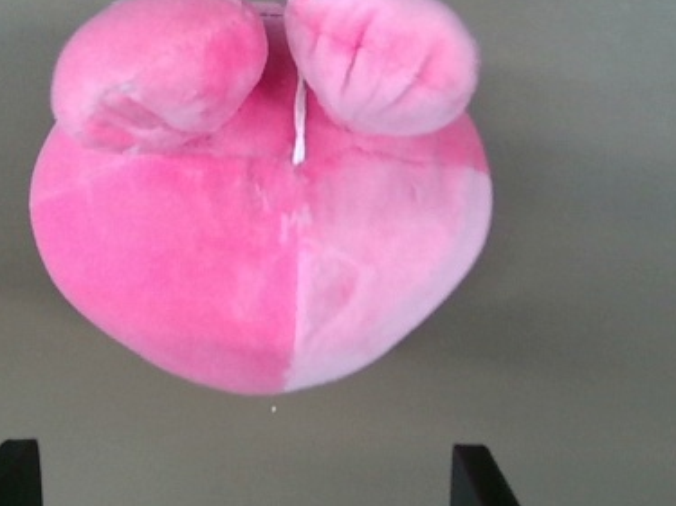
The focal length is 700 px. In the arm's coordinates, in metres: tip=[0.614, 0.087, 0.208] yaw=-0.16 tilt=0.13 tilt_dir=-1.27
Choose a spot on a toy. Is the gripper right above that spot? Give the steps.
Toy: at (258, 224)
Where the gripper would land: (253, 333)
Error right in the image ≈ 0.003 m
Error up in the image ≈ 0.041 m
Image right, in the arm's axes = (cos(yaw), sin(yaw)) = (cos(-0.16), sin(-0.16)) = (0.987, -0.159)
Image up, in the arm's axes = (-sin(yaw), cos(yaw)) = (0.159, 0.987)
Move = error right · image right + error up · image up = 0.003 · (0.987, -0.159) + 0.041 · (0.159, 0.987) = (0.009, 0.040) m
Target = tip + move = (0.614, 0.087) + (0.009, 0.040) = (0.623, 0.127) m
Distance to move = √(0.009² + 0.040²) = 0.041 m
Lined up (within 0.02 m)? 0.041 ≥ 0.02, so no
